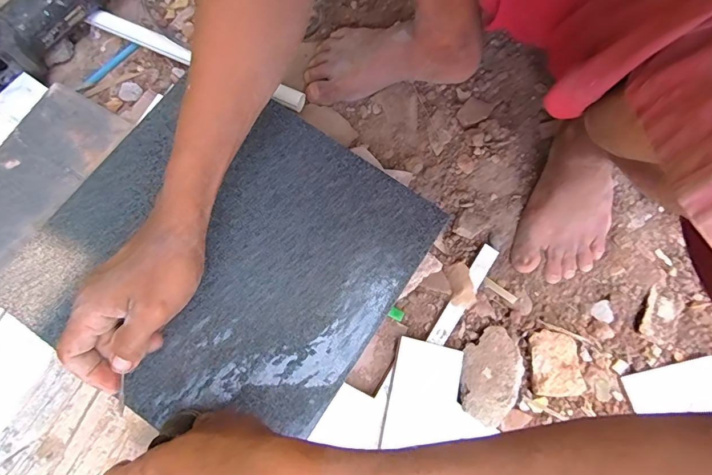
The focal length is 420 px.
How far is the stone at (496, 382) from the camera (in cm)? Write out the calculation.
Endpoints: (497, 325), (487, 426)
True span: about 10.6 cm
Span in pixels = sqrt((497 - 487)^2 + (426 - 325)^2) = 101 px
Distance from the camera = focal length * true span / span in pixels = 420 * 10.6 / 101 = 44.1 cm
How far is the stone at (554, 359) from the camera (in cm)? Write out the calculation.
Endpoints: (557, 332), (557, 397)
True span: about 7.0 cm
Span in pixels = 397 - 332 = 65 px
Distance from the camera = focal length * true span / span in pixels = 420 * 7.0 / 65 = 45.2 cm
